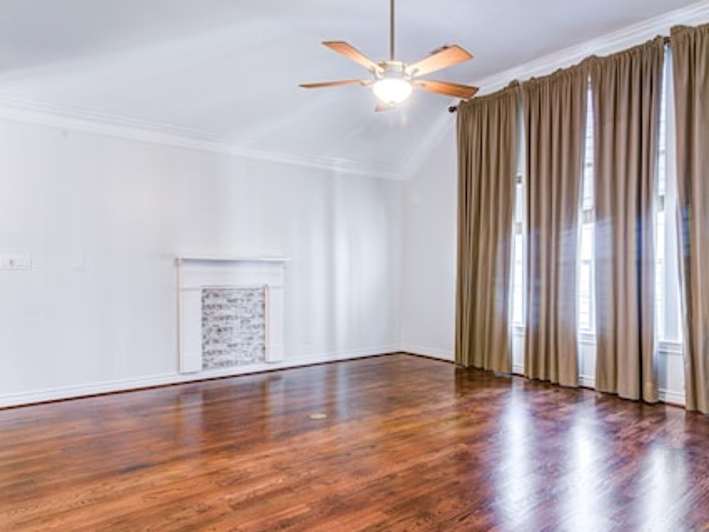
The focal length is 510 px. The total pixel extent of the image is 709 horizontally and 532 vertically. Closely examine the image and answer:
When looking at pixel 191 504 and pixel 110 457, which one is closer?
pixel 191 504

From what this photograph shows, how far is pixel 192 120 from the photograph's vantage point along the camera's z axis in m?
5.38

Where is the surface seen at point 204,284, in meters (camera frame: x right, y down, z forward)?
(-1.55, 0.19, 5.60)

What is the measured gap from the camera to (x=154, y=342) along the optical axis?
5376mm

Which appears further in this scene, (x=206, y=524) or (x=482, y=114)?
(x=482, y=114)

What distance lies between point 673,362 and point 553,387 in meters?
1.11

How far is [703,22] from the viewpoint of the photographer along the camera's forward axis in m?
3.83

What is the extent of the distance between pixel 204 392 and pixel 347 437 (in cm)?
201

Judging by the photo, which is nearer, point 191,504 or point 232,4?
point 191,504

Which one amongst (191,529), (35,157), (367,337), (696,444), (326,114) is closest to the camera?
(191,529)

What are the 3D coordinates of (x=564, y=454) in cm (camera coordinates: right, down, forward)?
(135, 120, 310)

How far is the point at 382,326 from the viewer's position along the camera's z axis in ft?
23.0

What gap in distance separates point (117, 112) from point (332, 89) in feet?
6.73

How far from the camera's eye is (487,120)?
18.5 feet

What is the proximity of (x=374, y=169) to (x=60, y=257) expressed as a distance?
368 cm

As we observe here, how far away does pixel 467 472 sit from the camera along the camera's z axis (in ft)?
9.52

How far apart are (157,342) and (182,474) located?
2.54 metres

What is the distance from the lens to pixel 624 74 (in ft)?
14.1

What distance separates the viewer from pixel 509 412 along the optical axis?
13.3 ft

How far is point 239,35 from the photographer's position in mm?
4369

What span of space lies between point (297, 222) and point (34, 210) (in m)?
2.58

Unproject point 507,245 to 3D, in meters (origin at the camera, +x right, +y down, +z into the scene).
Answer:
(1.69, -0.22, 5.41)

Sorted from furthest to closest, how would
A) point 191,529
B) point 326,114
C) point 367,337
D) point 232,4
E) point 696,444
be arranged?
1. point 367,337
2. point 326,114
3. point 232,4
4. point 696,444
5. point 191,529
